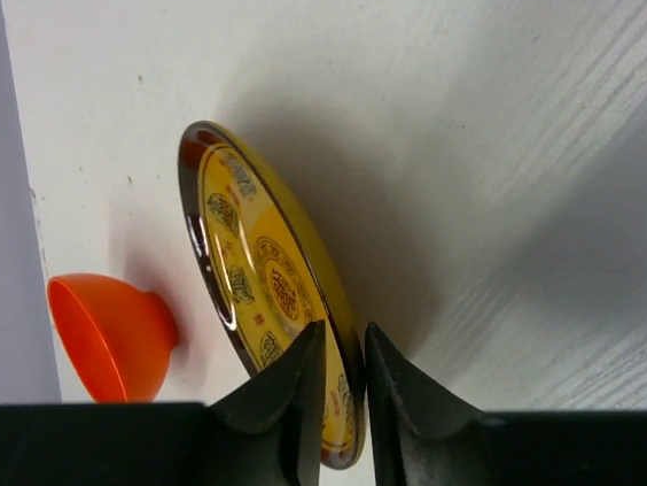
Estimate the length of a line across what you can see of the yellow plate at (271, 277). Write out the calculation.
Physical size ≈ 13.5 cm
Edges: (198, 123), (355, 460)
Size in pixels = √((355 − 198)² + (460 − 123)²) = 372 px
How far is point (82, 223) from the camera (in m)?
0.39
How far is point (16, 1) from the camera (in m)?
0.31
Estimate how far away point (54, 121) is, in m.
0.35
